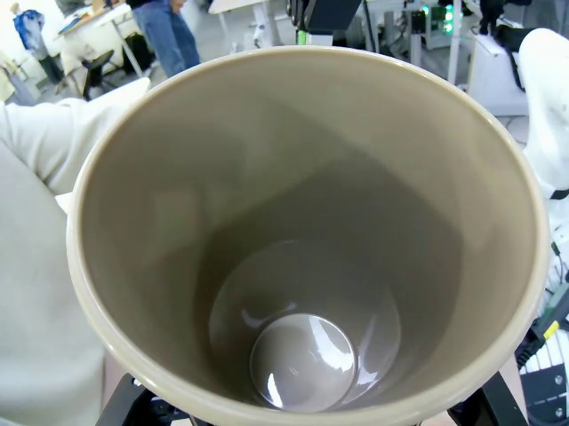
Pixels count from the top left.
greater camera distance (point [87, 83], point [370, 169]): Point [87, 83]
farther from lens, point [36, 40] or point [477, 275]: Point [36, 40]
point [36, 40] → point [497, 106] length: 509.3 cm
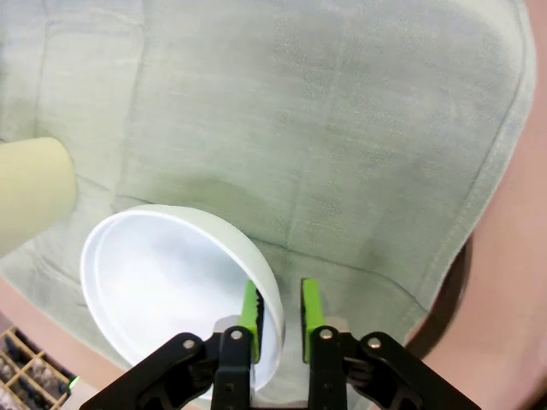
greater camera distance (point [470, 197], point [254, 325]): Point [470, 197]
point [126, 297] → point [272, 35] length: 15.6 cm
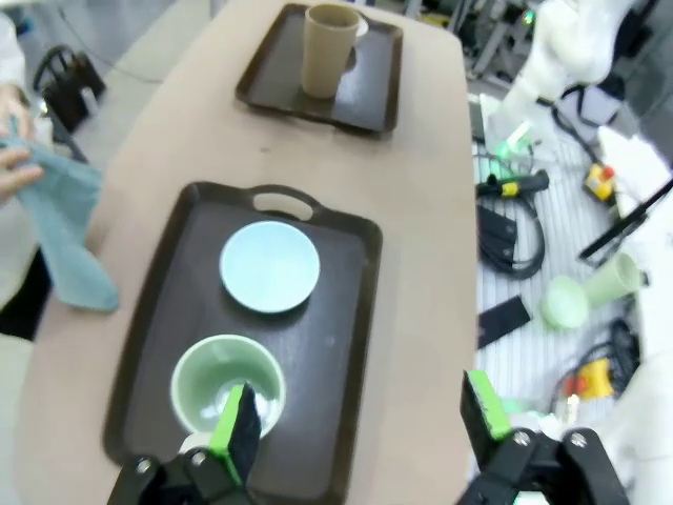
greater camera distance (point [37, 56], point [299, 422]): Point [37, 56]
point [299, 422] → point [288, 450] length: 3.6 cm
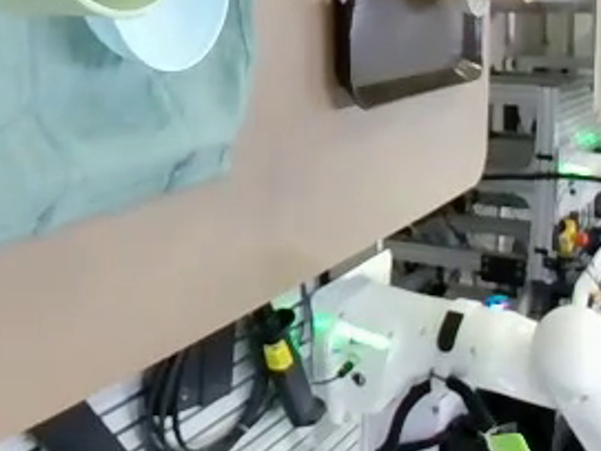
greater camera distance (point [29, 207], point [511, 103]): Point [511, 103]
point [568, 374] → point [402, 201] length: 29.3 cm
